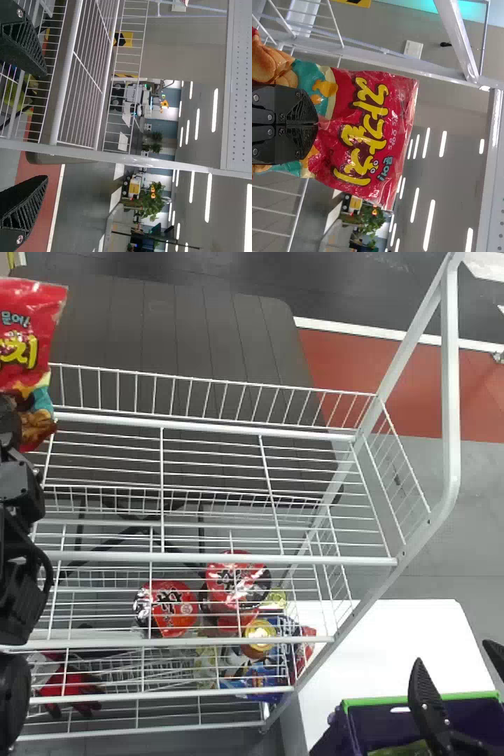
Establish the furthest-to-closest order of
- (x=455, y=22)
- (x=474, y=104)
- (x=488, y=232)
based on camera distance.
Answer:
(x=474, y=104) → (x=488, y=232) → (x=455, y=22)

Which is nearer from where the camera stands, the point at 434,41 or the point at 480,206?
the point at 480,206

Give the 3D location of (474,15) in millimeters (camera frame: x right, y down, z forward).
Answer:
(708, -813, 1457)

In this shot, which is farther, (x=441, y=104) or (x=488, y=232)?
(x=441, y=104)

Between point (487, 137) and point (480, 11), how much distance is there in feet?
4.974

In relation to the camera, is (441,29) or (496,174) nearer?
(496,174)

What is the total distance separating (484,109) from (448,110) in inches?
9.15

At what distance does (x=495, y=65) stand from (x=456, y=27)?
4.736 ft

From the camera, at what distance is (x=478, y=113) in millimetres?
1347

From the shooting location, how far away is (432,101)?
1.352m

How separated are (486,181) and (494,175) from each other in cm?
1.6

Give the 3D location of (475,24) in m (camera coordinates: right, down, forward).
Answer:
(0.714, -0.738, 1.455)

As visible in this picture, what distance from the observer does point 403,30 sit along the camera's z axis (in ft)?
4.783

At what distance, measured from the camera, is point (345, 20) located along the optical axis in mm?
1489

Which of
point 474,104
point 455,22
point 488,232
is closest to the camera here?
point 455,22

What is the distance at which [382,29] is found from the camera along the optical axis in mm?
1465

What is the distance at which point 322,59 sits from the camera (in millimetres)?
1419

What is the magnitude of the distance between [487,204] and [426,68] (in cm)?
21.7

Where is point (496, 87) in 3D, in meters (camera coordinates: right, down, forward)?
(0.183, -0.060, 0.309)

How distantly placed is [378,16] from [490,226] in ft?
5.053

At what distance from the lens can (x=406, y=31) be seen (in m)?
1.455

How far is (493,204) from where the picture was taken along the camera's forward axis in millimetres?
280

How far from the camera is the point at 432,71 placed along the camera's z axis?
1.026 ft
